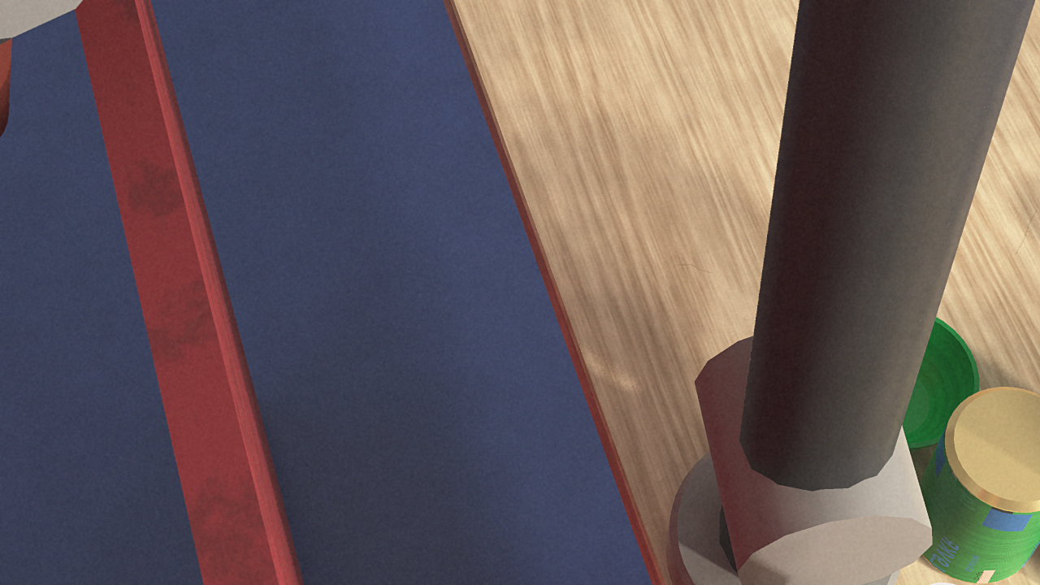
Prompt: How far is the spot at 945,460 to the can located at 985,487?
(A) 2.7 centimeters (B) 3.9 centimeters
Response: A

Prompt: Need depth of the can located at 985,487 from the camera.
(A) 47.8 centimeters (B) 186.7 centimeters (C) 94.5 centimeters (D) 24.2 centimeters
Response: C

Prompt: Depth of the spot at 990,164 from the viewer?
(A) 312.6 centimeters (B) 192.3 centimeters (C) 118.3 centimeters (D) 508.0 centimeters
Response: C

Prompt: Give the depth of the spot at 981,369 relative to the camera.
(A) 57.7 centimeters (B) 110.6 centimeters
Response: B

